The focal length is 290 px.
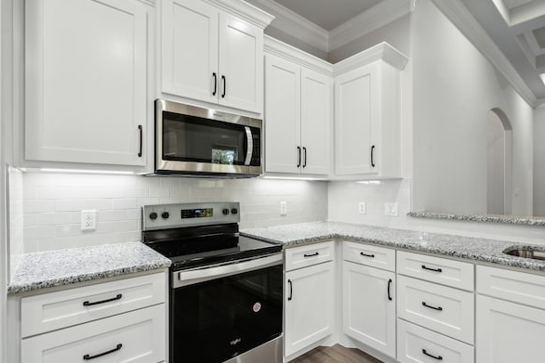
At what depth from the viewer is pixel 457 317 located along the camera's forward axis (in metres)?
1.68

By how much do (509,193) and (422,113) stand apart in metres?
3.37

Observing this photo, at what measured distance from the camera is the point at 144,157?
1645 mm

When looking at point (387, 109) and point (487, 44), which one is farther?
point (487, 44)

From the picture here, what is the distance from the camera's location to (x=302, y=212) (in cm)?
289

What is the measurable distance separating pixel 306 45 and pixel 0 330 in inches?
123

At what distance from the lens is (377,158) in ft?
7.75

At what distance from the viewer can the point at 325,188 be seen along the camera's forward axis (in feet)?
10.2

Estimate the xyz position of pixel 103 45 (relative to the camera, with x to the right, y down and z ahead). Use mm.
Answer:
(-884, -712, 1534)

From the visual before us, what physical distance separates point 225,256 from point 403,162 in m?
1.74

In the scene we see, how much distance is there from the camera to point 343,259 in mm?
2301

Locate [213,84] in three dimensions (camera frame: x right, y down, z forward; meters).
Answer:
(-0.38, -0.63, 1.88)

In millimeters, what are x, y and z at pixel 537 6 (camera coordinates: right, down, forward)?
(2737, -1817, 2947)

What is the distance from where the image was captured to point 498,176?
473 centimetres

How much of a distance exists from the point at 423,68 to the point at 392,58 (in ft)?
1.37

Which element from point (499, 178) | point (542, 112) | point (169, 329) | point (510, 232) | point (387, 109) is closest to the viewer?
point (169, 329)

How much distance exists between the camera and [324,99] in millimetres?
2629

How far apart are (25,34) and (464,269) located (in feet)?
8.37

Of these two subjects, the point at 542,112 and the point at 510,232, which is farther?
the point at 542,112

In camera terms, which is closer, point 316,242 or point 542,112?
point 316,242

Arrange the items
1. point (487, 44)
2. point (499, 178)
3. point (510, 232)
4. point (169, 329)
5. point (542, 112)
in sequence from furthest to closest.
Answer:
point (542, 112) > point (499, 178) > point (487, 44) > point (510, 232) > point (169, 329)

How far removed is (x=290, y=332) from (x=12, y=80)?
6.85 ft

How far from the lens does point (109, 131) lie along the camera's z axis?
155cm
